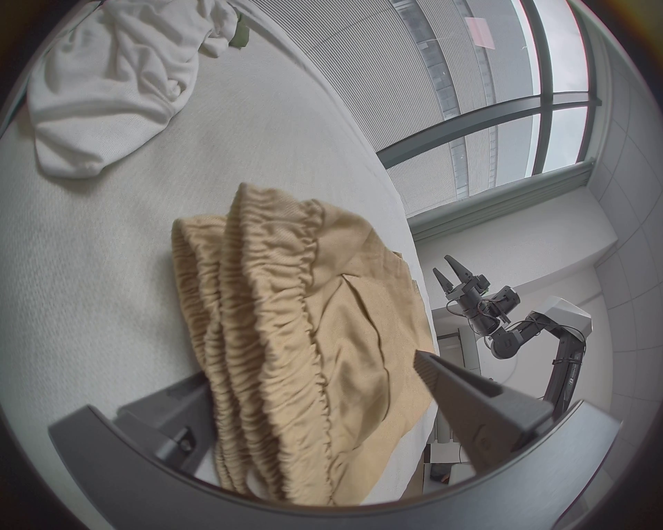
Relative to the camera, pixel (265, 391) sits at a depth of four centimetres.
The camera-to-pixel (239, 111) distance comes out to eleven centimetres.
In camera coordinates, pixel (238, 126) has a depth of eleven centimetres.
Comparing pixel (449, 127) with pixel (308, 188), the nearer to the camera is pixel (308, 188).
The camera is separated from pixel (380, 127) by one hundred two centimetres.
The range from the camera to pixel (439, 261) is one hundred seventy-four centimetres.
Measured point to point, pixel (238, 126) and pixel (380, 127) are one hundred thirty-two centimetres apart.
